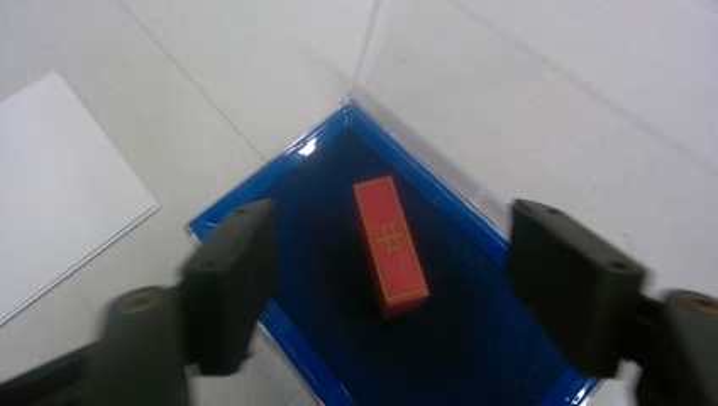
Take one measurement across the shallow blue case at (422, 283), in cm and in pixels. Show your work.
Real size ≈ 8.1 cm
Edge pixels: (304, 375), (493, 229)
Apparent size = sqrt((493 - 304)^2 + (375 - 229)^2) = 239 px
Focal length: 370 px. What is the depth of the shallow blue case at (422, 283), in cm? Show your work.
Depth = focal length * real size / apparent size = 370 * 8.1 / 239 = 12.5 cm
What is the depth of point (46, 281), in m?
0.148
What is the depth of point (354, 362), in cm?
11.8
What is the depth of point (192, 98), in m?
0.182
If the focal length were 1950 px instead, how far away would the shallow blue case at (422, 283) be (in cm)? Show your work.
Depth = focal length * real size / apparent size = 1950 * 8.1 / 239 = 66.1 cm
